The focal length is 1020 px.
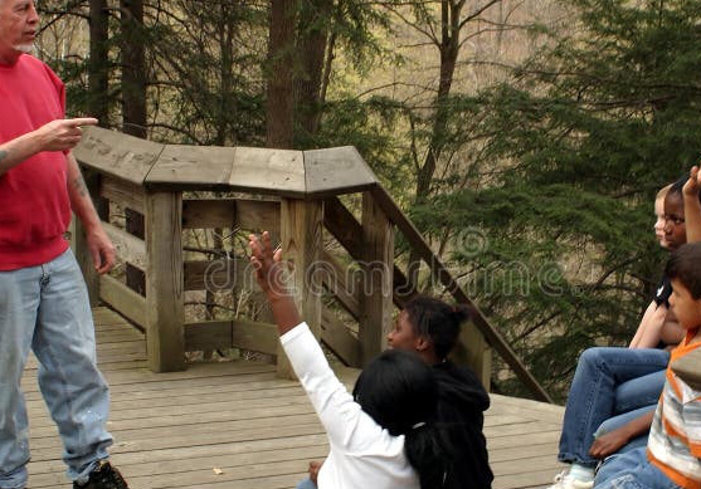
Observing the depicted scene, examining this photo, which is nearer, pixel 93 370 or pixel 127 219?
pixel 93 370

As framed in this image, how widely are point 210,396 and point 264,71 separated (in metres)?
5.18

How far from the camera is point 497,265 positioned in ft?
25.6

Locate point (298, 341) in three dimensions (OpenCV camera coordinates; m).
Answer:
(-0.13, 0.24, 2.57)

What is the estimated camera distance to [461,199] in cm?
848

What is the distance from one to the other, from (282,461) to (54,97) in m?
1.67

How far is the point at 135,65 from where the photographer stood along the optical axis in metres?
10.1

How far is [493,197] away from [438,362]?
549 cm

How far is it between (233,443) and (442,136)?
5826mm

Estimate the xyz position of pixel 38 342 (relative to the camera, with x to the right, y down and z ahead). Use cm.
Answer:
(-107, 34, 353)

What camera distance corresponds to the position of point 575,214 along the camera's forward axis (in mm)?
7913

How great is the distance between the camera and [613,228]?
306 inches

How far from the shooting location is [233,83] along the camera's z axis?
10.8m

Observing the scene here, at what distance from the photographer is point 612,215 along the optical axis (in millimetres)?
7939

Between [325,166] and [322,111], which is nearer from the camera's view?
[325,166]

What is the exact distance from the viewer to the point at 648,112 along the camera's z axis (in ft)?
30.6

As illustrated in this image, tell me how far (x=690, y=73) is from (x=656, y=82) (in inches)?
14.5

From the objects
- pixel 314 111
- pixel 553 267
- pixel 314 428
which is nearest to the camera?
pixel 314 428

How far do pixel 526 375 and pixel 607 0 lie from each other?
180 inches

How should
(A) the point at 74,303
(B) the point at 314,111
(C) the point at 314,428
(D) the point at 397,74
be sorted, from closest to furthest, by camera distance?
(A) the point at 74,303 < (C) the point at 314,428 < (B) the point at 314,111 < (D) the point at 397,74

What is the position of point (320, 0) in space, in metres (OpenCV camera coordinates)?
(-0.27, -2.23, 9.35)

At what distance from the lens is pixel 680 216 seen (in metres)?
3.46

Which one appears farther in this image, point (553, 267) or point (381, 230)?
point (553, 267)
